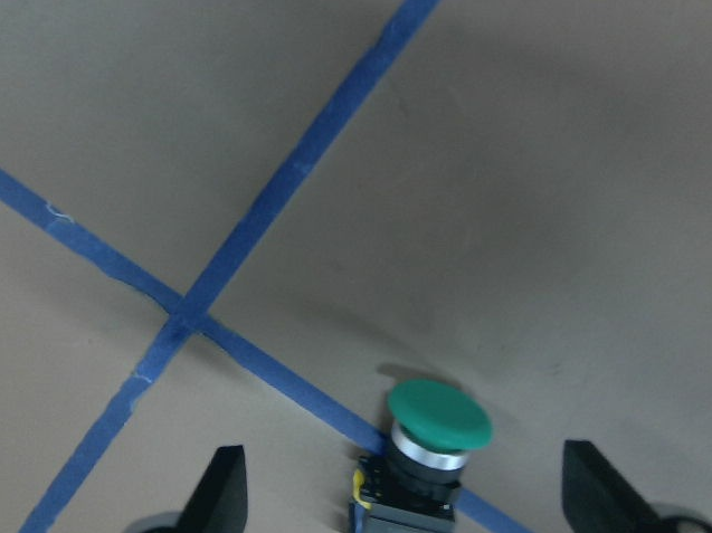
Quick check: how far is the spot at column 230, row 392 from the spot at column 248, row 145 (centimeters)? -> 9.2 cm
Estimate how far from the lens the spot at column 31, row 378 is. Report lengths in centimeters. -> 19.7 cm
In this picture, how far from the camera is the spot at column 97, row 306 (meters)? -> 0.191 m
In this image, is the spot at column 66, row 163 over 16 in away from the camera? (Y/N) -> N
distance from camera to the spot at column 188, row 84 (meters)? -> 0.178 m
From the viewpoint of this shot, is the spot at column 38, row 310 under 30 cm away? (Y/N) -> Y
